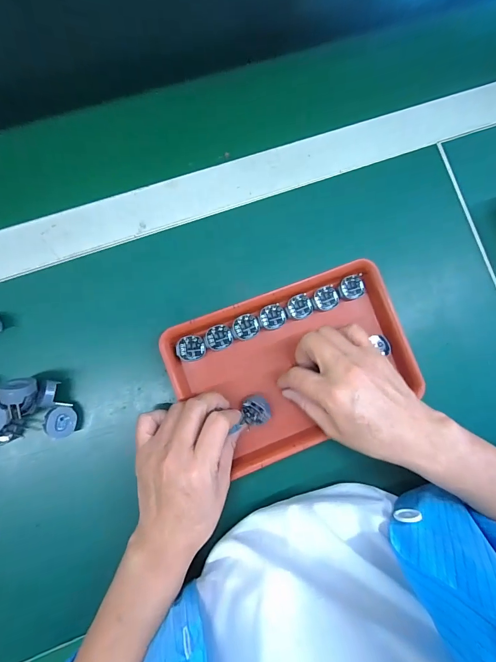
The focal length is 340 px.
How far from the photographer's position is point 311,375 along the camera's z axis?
297mm

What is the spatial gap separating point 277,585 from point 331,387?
0.146 metres

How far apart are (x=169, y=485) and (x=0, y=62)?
2.845 ft

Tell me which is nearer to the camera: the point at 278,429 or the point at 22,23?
the point at 278,429

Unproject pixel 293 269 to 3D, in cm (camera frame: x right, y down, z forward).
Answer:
(6.9, -9.3, 51.7)

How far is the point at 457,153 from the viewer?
1.314 feet

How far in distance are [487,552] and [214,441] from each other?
0.678 ft

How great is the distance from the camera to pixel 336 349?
30.3 centimetres

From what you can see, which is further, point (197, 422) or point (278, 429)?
point (278, 429)

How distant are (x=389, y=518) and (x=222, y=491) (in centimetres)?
13.9

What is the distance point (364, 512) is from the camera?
0.278 m

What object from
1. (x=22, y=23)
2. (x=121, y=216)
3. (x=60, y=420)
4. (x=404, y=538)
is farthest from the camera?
(x=22, y=23)

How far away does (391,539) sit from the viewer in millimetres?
247

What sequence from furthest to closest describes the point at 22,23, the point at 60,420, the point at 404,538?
the point at 22,23
the point at 60,420
the point at 404,538

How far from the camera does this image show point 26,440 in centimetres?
33.3

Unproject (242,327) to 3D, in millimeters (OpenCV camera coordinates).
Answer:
(-5, -4, 350)

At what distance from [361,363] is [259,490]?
16.4cm

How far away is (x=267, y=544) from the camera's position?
0.934ft

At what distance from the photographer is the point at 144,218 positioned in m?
0.358

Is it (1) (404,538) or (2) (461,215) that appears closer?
(1) (404,538)

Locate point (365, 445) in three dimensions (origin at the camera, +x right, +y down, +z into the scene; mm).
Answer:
(97, 94, 285)

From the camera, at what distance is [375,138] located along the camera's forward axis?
386 mm

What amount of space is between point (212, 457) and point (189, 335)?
0.122 metres
